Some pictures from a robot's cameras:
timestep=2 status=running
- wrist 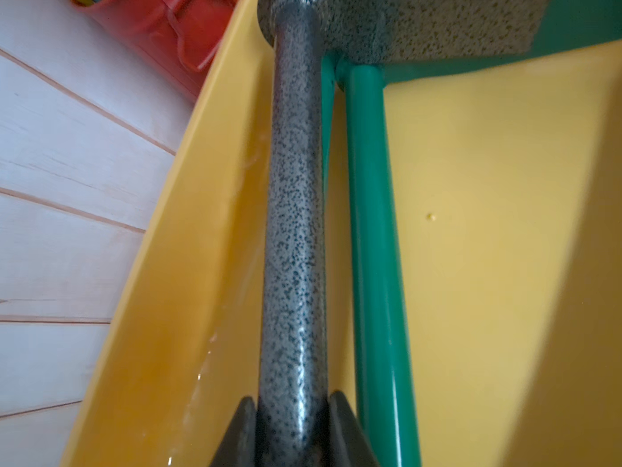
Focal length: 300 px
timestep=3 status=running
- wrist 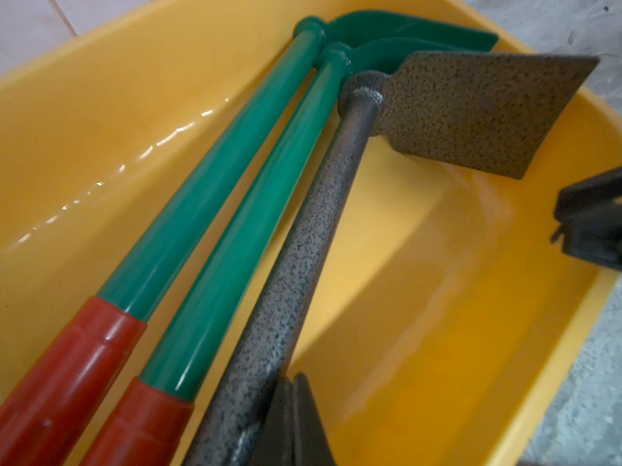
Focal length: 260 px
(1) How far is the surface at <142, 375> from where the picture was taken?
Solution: Around 9.1 cm.
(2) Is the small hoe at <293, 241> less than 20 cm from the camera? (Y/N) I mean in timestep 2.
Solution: Y
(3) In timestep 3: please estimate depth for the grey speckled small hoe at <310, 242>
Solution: I'd estimate 11.6 cm.
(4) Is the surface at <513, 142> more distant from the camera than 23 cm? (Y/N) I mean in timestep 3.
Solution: N
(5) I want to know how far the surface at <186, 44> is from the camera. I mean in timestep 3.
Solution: Depth: 15.5 cm.
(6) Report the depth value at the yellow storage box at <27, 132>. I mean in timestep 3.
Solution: The camera is 12.8 cm from the yellow storage box at <27, 132>.
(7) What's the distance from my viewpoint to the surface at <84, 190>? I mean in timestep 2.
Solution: That's 19.4 cm.
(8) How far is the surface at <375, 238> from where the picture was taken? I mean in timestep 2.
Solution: It's roughly 12.8 cm from the lens.
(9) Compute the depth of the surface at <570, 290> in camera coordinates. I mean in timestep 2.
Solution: Its depth is about 13.7 cm.
